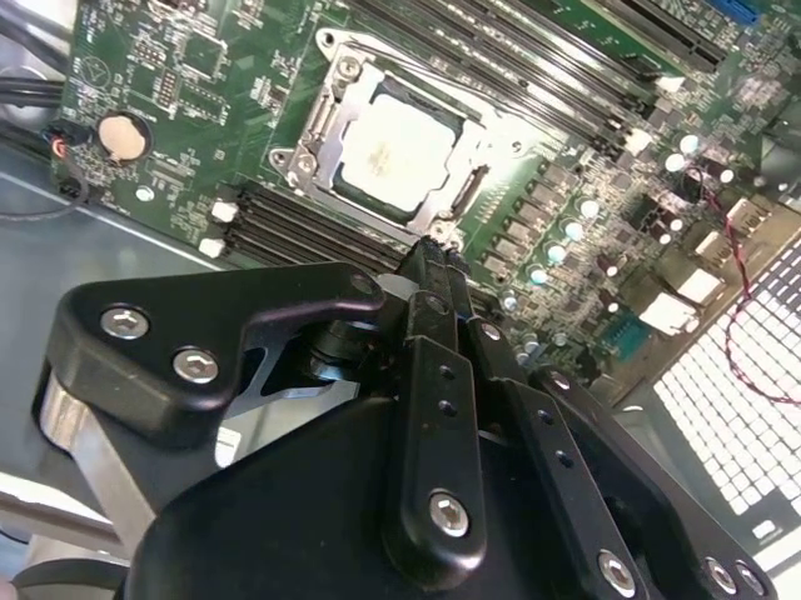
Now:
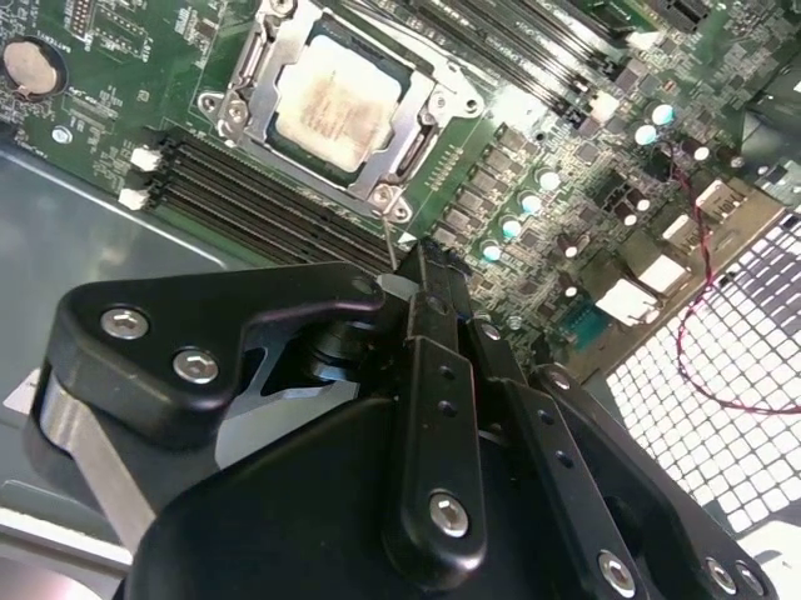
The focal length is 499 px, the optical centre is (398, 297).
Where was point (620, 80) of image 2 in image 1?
[652, 117]
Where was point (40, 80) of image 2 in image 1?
[130, 148]
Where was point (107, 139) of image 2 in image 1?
[184, 195]
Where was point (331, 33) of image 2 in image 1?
[390, 91]
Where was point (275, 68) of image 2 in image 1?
[342, 124]
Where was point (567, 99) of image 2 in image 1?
[603, 136]
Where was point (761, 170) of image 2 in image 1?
[781, 187]
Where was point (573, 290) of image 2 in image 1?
[615, 306]
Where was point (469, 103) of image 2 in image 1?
[515, 144]
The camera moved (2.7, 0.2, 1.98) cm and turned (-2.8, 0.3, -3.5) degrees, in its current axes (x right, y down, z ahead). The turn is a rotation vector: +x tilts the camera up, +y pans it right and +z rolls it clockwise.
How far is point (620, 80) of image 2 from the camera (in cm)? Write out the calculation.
Same point in image 1: (652, 117)
Lens distortion: small
With the camera's turn undone = (652, 117) rotated by (2.8, -0.3, 3.5) degrees = (665, 106)
Disparity in x = 665 - 620 = 45 px
Pixels from centre = 665 - 398 = 267 px
Depth = (focal length × move right - pixels from centre × move ahead) / disparity = (499 × 2.7 - 267 × 1.98) / 45 = (1347.3 - 528.66) / 45 = 818.64 / 45 = 18.2 cm
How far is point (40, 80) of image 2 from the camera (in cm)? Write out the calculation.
Same point in image 1: (130, 148)
Lens distortion: small
With the camera's turn undone = (130, 148) rotated by (2.8, -0.3, 3.5) degrees = (133, 104)
Disparity in x = 133 - 40 = 93 px
Pixels from centre = 133 - 398 = -265 px
Depth = (focal length × move right - pixels from centre × move ahead) / disparity = (499 × 2.7 - (-265) × 1.98) / 93 = (1347.3 - (-524.7)) / 93 = 1872 / 93 = 20.1 cm
